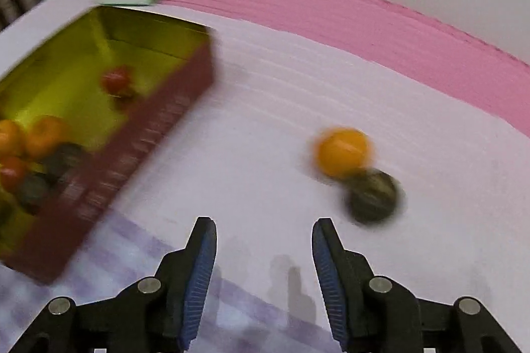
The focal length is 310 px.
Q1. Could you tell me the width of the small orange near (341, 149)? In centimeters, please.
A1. 3.7 cm wide.

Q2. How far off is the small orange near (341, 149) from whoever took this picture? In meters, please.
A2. 0.196 m or so.

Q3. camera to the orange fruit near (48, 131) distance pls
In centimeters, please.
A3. It's 19.9 cm away.

